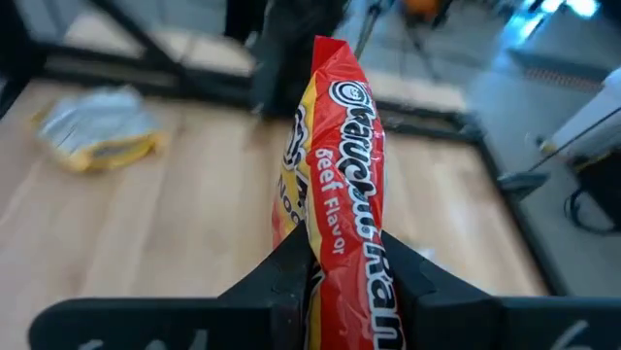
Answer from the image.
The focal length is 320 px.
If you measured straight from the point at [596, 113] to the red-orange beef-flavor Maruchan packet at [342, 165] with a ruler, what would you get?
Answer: approximately 103.5 inches
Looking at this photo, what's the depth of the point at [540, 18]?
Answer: approximately 151.4 inches
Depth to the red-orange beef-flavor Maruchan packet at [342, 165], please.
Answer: approximately 3.6 inches
